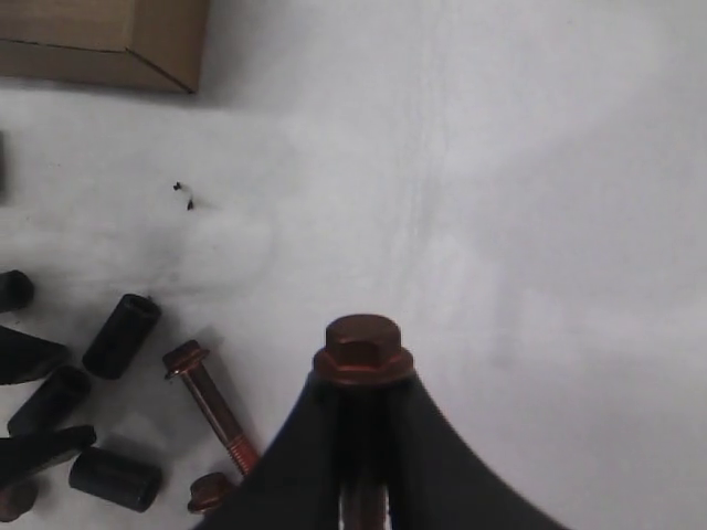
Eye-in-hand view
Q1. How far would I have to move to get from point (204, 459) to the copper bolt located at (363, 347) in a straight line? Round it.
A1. 0.18 m

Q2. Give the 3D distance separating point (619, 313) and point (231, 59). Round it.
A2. 0.20 m

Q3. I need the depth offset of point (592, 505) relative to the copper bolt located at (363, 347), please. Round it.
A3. 0.12 m

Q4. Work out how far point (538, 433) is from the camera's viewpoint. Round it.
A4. 0.22 m

